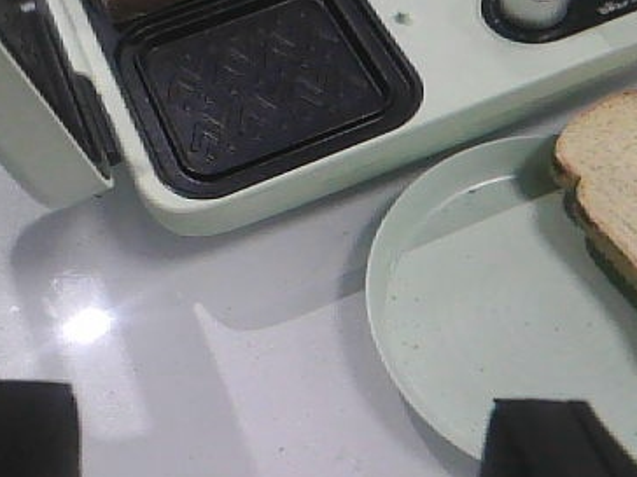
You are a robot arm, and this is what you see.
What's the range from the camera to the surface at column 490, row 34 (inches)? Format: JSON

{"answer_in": 17.2}

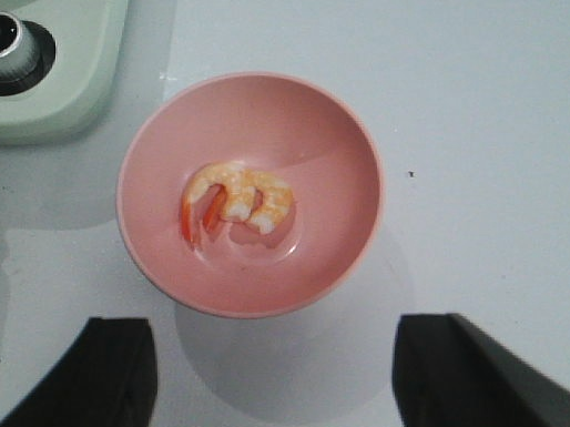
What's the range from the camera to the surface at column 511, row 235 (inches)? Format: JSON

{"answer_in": 12.7}

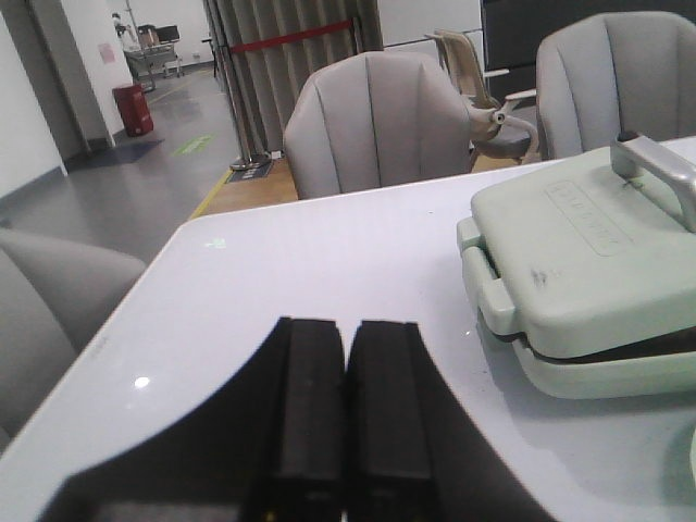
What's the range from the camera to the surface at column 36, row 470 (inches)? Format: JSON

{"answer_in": 17.7}

